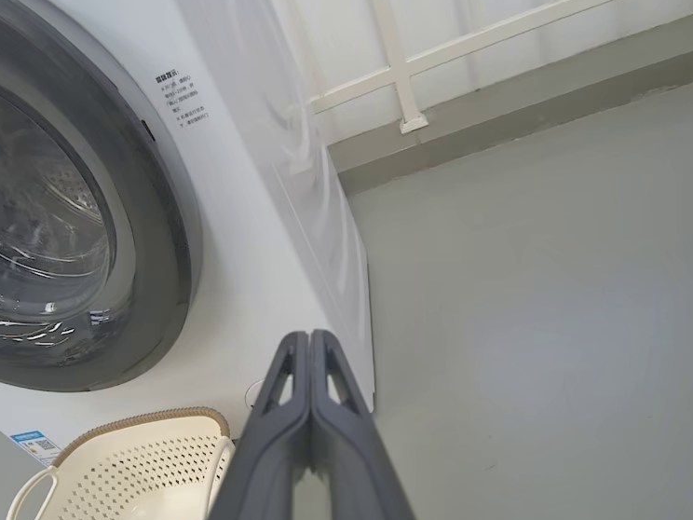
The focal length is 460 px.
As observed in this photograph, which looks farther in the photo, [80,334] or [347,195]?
[347,195]

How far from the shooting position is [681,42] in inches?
43.39

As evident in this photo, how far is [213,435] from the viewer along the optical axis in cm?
55.9

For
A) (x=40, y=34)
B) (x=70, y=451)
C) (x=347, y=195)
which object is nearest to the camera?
(x=40, y=34)

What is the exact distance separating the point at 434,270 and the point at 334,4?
0.684 m

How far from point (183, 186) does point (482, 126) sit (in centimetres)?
91.9

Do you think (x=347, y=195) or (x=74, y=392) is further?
(x=347, y=195)

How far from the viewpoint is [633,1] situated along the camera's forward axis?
114.4cm

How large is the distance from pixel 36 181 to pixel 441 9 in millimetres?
987

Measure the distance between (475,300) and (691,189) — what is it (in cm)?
39.5

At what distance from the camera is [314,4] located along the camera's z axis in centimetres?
107.9

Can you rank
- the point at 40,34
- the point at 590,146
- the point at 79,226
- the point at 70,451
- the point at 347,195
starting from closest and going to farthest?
the point at 40,34
the point at 79,226
the point at 70,451
the point at 590,146
the point at 347,195

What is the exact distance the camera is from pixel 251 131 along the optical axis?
0.425 metres

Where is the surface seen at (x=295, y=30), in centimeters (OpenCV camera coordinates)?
(-12.2, -55.1, 110.2)

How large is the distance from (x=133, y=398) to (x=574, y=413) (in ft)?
1.762

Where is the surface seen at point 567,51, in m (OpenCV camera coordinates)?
(0.545, -0.516, 1.203)

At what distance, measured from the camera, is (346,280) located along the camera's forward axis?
0.643 meters

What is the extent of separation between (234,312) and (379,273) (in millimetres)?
443

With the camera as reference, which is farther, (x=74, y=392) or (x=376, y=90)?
(x=376, y=90)

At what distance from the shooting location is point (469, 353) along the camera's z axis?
25.79 inches

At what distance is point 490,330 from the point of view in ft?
2.227

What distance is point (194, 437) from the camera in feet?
1.879

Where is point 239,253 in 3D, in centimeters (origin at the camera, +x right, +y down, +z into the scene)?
(-10.8, -0.7, 45.7)
